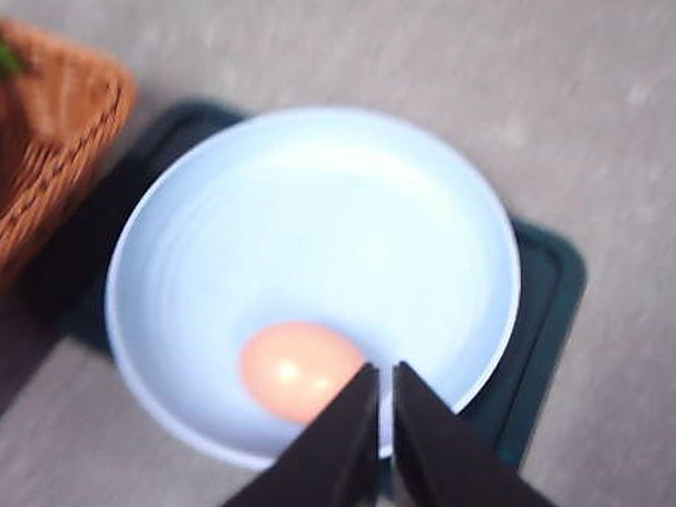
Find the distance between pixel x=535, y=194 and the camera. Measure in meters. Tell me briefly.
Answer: Its depth is about 0.391 meters.
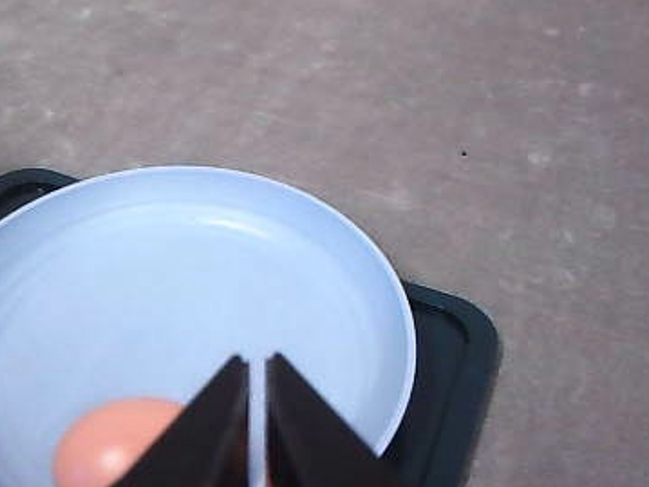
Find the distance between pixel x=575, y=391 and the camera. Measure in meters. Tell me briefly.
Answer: Its depth is about 0.355 meters.
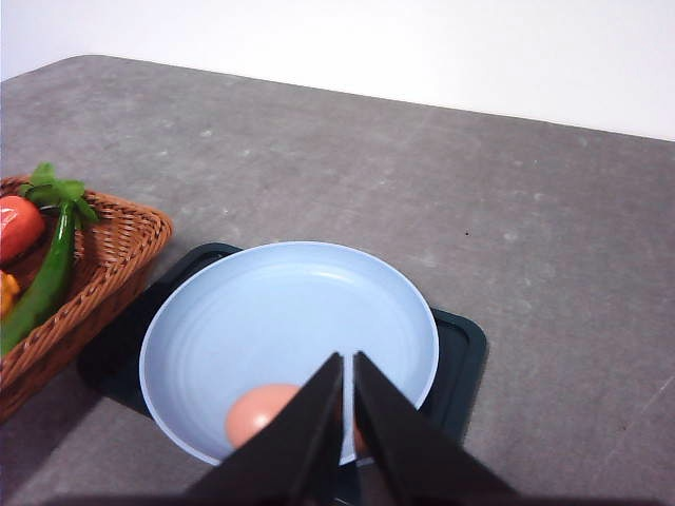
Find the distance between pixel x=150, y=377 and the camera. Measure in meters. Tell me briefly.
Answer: Its depth is about 0.305 meters.
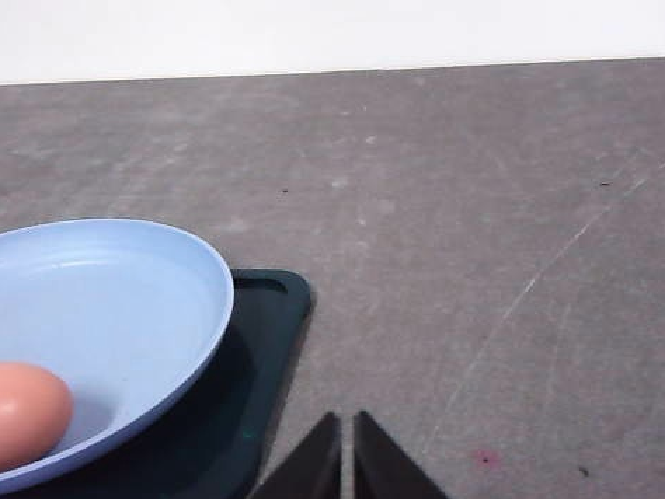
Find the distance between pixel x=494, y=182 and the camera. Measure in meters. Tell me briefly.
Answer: Its depth is about 0.456 meters.
